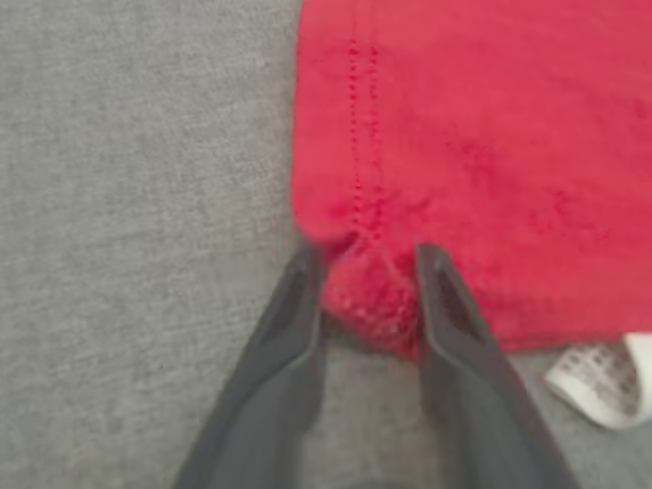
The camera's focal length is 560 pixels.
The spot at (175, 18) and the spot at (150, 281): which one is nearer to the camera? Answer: the spot at (150, 281)
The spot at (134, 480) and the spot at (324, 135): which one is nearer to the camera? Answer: the spot at (134, 480)
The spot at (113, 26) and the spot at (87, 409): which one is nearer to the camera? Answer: the spot at (87, 409)
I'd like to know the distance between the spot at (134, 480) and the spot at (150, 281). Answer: 3.1 centimeters
